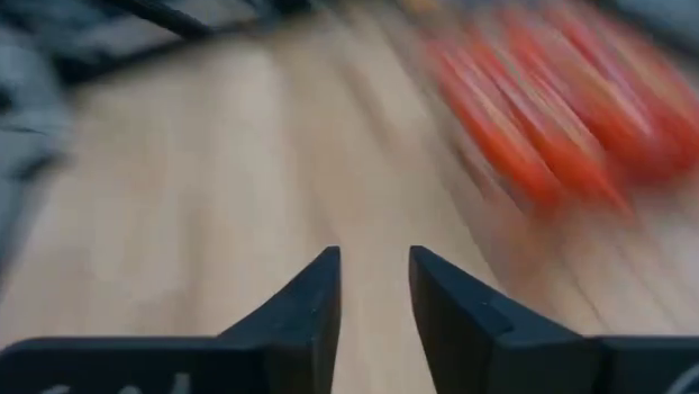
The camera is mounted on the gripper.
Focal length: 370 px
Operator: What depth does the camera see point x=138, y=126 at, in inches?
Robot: around 16.6 inches
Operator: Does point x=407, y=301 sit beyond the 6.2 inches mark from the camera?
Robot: yes
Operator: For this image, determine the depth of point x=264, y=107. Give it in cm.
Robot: around 39.8 centimeters
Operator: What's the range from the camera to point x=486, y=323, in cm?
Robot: around 6.2 centimeters
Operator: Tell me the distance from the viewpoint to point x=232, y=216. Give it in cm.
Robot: around 32.9 centimeters
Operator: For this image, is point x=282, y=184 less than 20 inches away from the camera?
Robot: yes
